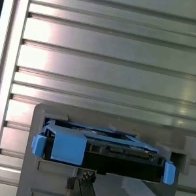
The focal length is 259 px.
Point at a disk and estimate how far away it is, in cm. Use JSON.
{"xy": [106, 151], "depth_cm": 21.3}
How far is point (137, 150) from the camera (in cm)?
22.3
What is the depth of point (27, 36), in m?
0.370
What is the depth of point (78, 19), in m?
0.371
